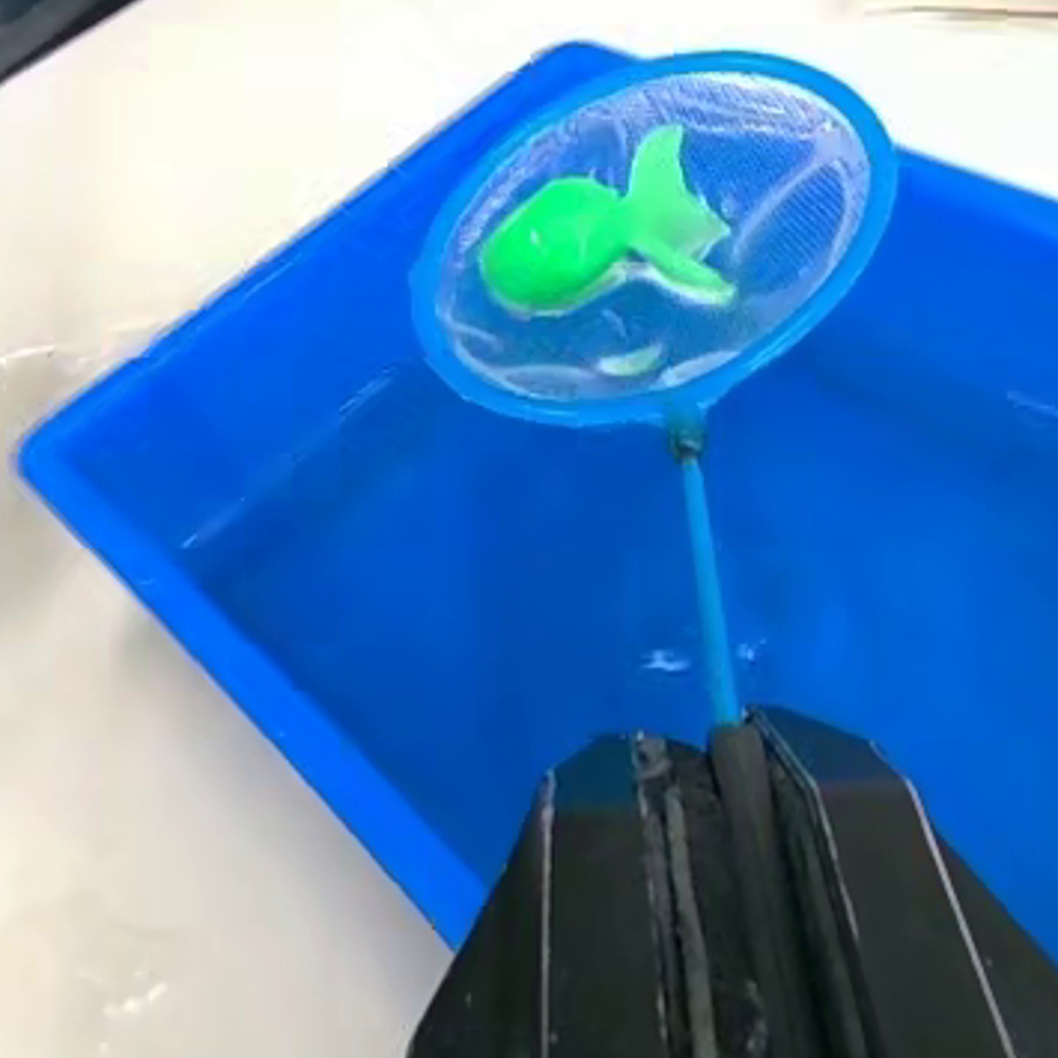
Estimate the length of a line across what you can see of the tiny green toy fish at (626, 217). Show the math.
Real size ≈ 3.4 cm
Opposite edges: (499, 225), (713, 213)
Size in pixels = √((713 − 499)² + (225 − 213)²) = 214 px
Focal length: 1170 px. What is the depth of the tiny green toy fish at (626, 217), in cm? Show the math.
Depth = focal length × real size ÷ size in pixels = 1170 × 3.4 ÷ 214 = 18.6 cm
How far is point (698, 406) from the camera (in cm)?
18.1
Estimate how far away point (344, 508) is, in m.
0.322
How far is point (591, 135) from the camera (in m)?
0.193
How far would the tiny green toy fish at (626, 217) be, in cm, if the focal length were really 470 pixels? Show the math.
Depth = focal length × real size ÷ size in pixels = 470 × 3.4 ÷ 214 = 7.5 cm
